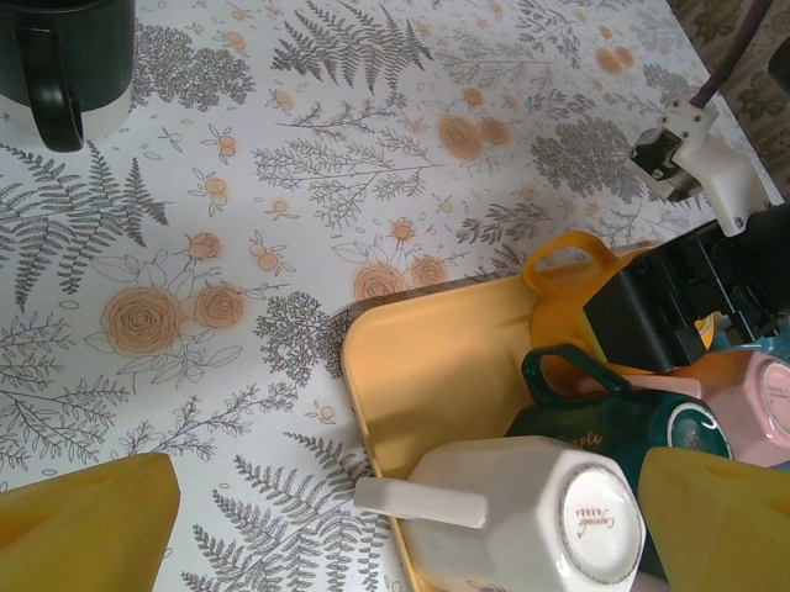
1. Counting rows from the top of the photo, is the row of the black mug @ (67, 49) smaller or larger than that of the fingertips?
Smaller.
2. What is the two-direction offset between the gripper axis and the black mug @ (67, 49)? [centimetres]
Left by 15.5 centimetres; up by 7.8 centimetres.
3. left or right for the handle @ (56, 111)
Left.
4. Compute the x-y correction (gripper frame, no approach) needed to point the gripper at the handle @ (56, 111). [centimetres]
Left by 15.4 centimetres; up by 5.4 centimetres.
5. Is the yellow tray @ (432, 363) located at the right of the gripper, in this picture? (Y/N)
Y.
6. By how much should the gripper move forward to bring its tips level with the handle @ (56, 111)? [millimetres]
Approx. 155 millimetres.
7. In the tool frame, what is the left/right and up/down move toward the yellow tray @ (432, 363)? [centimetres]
Right by 2.0 centimetres; down by 10.9 centimetres.
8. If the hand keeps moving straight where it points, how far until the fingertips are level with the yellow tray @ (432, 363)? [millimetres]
Approx. 202 millimetres.
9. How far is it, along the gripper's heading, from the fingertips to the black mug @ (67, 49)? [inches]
Approx. 6.9 inches.
